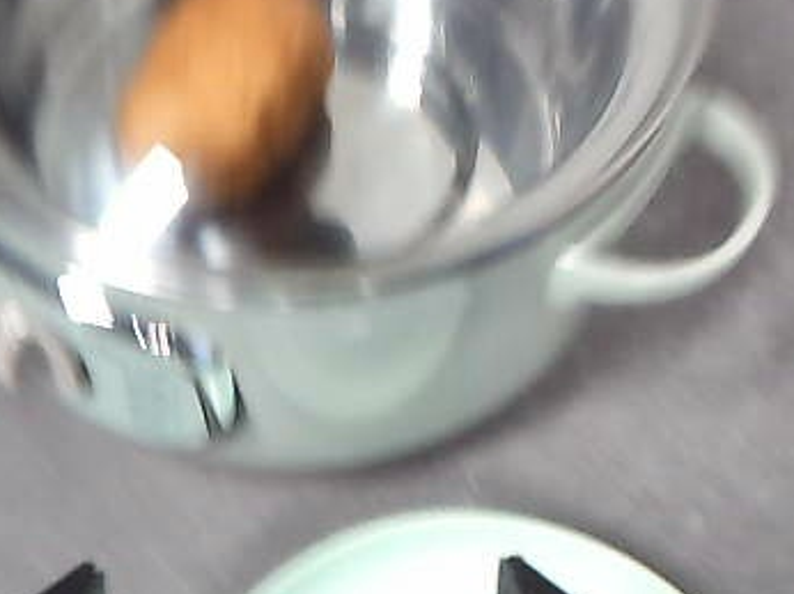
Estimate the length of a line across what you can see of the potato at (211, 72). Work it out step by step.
Real span ~ 6.0 cm
Opposite edges: (151, 42), (314, 123)
Span in pixels = sqrt((314 - 151)**2 + (123 - 42)**2) = 182 px
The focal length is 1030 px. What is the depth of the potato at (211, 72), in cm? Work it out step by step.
Distance = focal length * real span / span in pixels = 1030 * 6.0 / 182 = 34.0 cm
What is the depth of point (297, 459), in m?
0.340
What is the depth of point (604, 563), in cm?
34.3
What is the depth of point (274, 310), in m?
0.264
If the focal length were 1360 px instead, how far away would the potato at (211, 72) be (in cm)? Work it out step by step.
Distance = focal length * real span / span in pixels = 1360 * 6.0 / 182 = 44.8 cm
